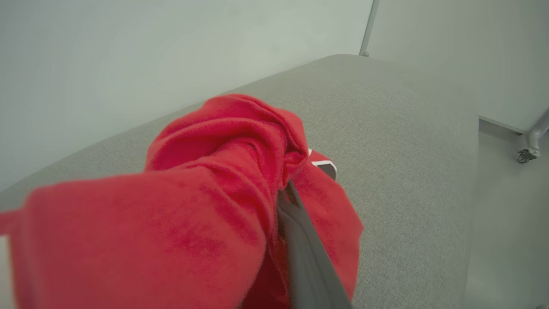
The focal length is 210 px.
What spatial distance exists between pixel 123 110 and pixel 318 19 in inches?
22.47

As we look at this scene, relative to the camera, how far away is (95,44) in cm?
30.4

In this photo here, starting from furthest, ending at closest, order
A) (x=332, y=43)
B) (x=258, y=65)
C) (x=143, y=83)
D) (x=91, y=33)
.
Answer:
(x=332, y=43) > (x=258, y=65) > (x=143, y=83) > (x=91, y=33)

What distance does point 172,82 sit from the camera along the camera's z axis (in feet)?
1.363

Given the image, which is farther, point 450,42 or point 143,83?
point 450,42

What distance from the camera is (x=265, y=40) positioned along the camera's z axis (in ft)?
1.683

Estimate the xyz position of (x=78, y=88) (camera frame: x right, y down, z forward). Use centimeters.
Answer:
(-31.9, -13.4, 31.9)

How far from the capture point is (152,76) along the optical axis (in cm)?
38.6

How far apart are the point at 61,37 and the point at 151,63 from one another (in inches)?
5.03

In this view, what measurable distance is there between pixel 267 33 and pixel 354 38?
1.489 ft

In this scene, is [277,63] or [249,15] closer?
[249,15]

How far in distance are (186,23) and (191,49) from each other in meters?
0.044

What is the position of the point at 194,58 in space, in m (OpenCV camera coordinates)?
(-0.167, -0.232, 0.420)

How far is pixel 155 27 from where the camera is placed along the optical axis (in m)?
0.346

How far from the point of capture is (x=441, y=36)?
2.690 feet

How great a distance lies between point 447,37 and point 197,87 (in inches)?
39.93

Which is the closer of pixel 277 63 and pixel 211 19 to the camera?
pixel 211 19

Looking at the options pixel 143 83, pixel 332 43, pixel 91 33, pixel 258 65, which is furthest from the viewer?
pixel 332 43

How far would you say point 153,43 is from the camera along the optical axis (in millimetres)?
358

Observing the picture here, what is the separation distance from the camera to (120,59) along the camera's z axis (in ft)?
1.111

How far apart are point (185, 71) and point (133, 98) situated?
4.54 inches

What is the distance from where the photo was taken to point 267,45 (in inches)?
20.71

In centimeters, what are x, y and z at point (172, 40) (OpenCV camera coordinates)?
(-19.1, -24.2, 37.6)
